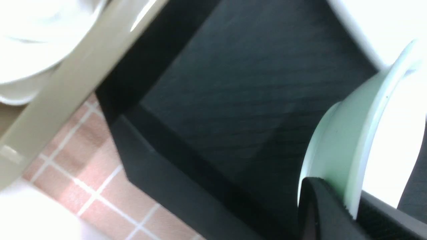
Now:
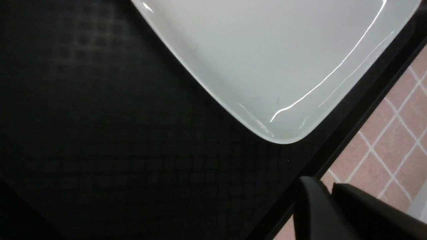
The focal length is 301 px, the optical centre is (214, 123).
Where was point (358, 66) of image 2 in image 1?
out of view
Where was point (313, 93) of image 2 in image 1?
out of view
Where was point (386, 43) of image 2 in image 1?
out of view
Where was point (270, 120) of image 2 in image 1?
out of view
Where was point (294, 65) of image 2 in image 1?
out of view
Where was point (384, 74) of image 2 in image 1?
out of view
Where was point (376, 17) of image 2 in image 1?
out of view
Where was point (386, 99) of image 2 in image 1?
out of view
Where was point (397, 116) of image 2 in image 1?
out of view
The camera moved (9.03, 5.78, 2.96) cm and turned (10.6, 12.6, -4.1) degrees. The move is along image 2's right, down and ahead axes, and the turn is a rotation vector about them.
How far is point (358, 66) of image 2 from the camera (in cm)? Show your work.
Same point in image 1: out of view, so can't triangulate
Estimated depth ~ 27.0 cm
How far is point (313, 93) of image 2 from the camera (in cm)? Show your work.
Same point in image 1: out of view, so can't triangulate
Estimated depth ~ 25.7 cm
